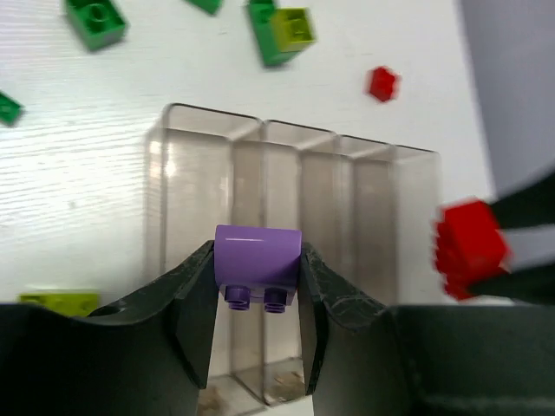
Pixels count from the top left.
Tell me if the purple brick located at 257,251 is nearer to the camera than 5 cm.
no
Tell me the distance between the camera and point 404,137.
roughly 46.0 cm
Is point 175,303 nearer to the camera than point 546,211, or the other way round?
point 175,303
Which of point 452,64 and point 364,118 is at the front, depth-wise?
point 364,118
Tell me the distance between the camera and point 468,300.
roughly 18.1 cm
Estimate depth: point 468,276.
roughly 16.6 cm
If I drew a straight line from point 468,276 to the purple brick located at 257,251, how long would it be?
roughly 11.2 cm
What is the distance between point 364,118 and point 546,211, measured point to point?
roughly 26.8 cm
